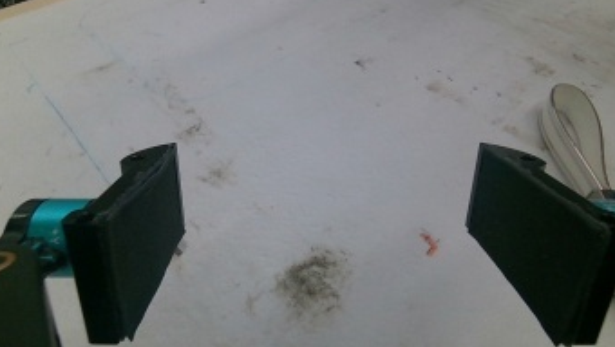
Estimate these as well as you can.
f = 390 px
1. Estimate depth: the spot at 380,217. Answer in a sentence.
In this image, the depth of the spot at 380,217 is roughly 0.186 metres.
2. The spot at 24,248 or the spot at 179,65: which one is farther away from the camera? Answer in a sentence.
Out of the spot at 24,248 and the spot at 179,65, the one further from the camera is the spot at 179,65.
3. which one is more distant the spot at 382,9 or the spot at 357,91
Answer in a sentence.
Checking the spot at 382,9 against the spot at 357,91, the farther from the camera turns out to be the spot at 382,9.
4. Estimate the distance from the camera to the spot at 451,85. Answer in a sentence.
The spot at 451,85 lies at roughly 0.249 metres from the camera.
